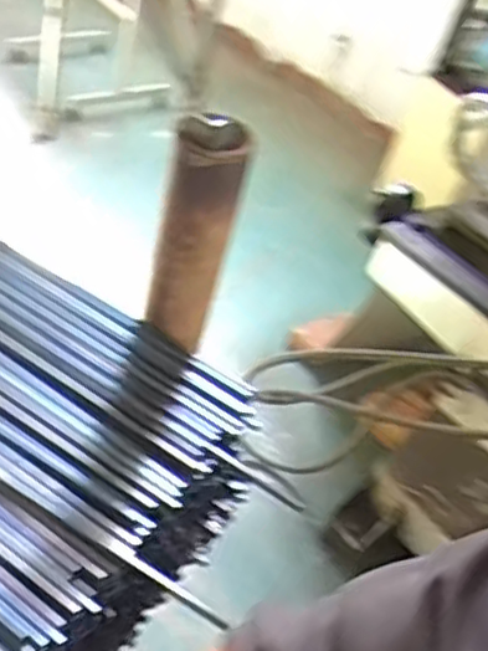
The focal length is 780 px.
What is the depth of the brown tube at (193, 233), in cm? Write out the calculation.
Edge pixels: (220, 114), (178, 347)
Physical size ≈ 26.8 cm
Apparent size = sqrt((220 - 178)^2 + (347 - 114)^2) = 237 px
Depth = focal length * physical size / apparent size = 780 * 26.8 / 237 = 88.2 cm
